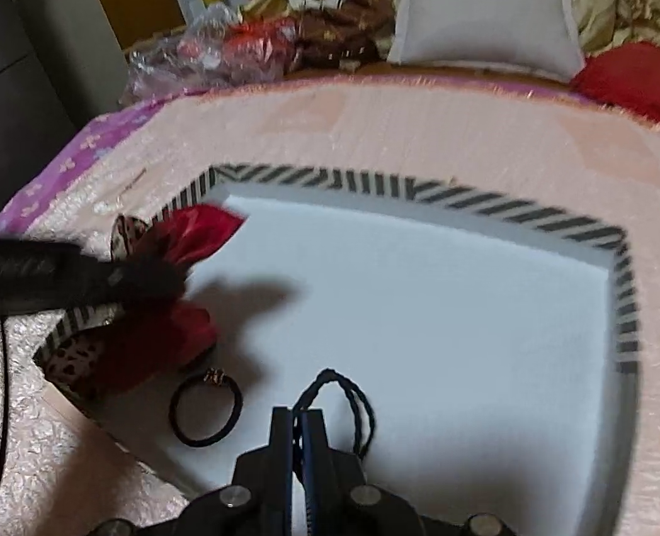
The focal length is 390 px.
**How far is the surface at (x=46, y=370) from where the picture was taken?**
17.1 centimetres

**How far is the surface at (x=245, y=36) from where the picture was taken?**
77.6 centimetres

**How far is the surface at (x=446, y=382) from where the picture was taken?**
18.0 centimetres

